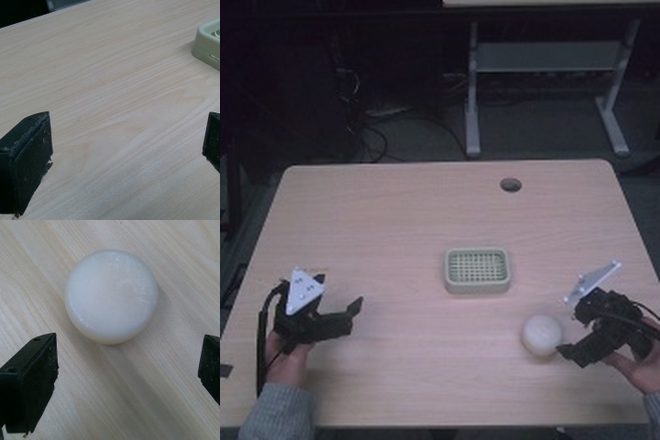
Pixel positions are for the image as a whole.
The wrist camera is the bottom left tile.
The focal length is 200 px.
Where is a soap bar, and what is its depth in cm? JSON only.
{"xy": [112, 296], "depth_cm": 13.0}
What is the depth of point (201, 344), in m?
0.167
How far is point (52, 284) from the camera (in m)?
0.169
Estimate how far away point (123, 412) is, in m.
0.159
